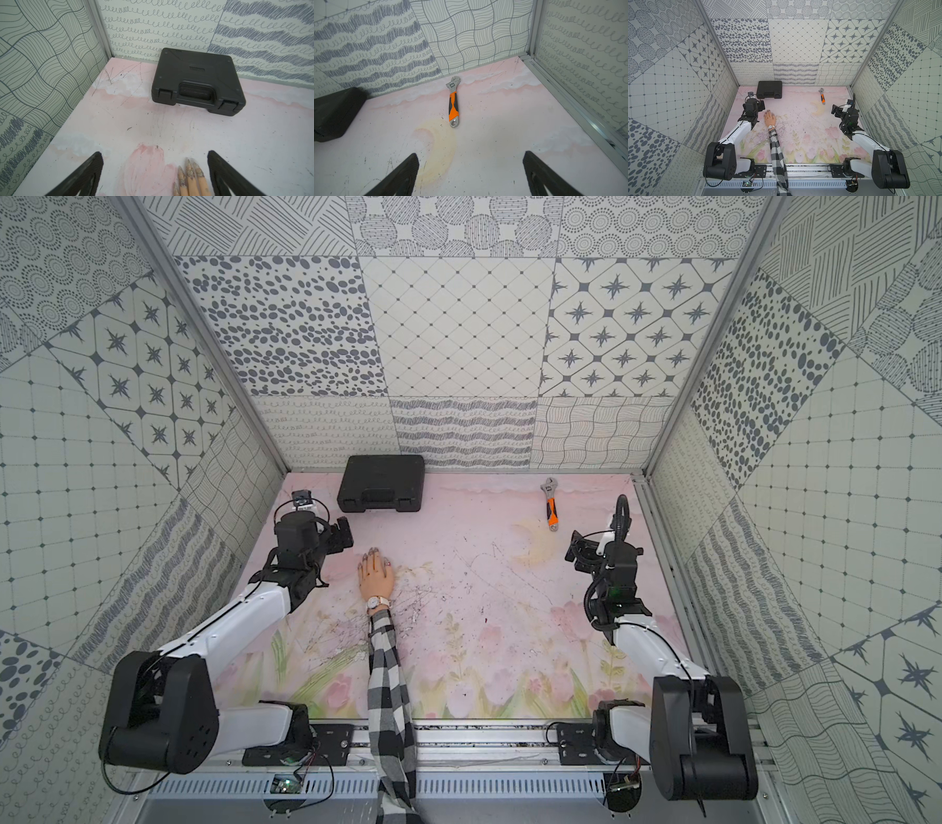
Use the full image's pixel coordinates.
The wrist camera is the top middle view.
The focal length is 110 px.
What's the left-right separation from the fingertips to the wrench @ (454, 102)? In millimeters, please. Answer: Left: 50 mm.
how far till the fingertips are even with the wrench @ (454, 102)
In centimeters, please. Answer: 22.9 cm.
